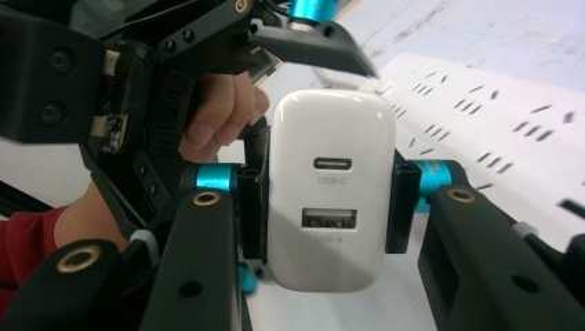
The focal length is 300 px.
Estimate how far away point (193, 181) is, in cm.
8.5
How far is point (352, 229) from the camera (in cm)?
8.5
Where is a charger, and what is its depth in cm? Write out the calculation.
Position in the image: (333, 189)
Edges: (328, 292), (334, 89)
Size in the image = √((334 - 328)² + (292 - 89)²) = 203 px
True size ≈ 5.8 cm
Depth = focal length × true size / size in the image = 300 × 5.8 / 203 = 8.6 cm
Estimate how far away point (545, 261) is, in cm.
6.5
